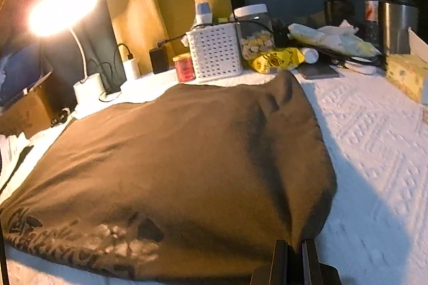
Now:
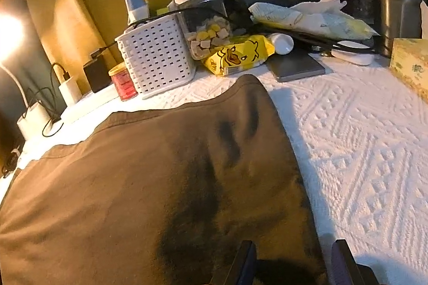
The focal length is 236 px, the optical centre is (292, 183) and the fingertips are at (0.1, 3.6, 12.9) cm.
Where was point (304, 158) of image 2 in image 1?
[319, 114]
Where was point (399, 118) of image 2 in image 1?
[384, 101]
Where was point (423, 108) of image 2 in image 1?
[404, 98]
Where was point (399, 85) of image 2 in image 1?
[390, 86]
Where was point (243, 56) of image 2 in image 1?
[281, 61]
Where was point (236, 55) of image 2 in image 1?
[276, 59]
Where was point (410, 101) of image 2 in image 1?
[396, 94]
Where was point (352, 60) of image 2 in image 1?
[359, 70]
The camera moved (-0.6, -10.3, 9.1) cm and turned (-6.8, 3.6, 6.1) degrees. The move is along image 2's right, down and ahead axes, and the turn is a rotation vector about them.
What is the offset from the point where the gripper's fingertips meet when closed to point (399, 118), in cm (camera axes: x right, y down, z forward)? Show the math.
Match in image 1: (384, 101)
Lens distortion: too large to triangulate
Depth ≈ 20.5 cm
Right of the camera ≈ 10.3 cm
Down from the camera ≈ -6.3 cm
Offset = (right, down, depth) - fingertips = (10.3, -6.3, 20.5) - (0.1, 3.6, 12.9) = (10.2, -9.9, 7.6) cm
Is that point where the fingertips would close? no
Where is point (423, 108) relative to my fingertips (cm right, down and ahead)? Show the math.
Match in image 1: (404, 98)
Lens distortion: too large to triangulate
Depth ≈ 21.4 cm
Right of the camera ≈ 13.9 cm
Down from the camera ≈ -8.0 cm
Offset = (right, down, depth) - fingertips = (13.9, -8.0, 21.4) - (0.1, 3.6, 12.9) = (13.8, -11.6, 8.5) cm
Is that point where the fingertips would close? no
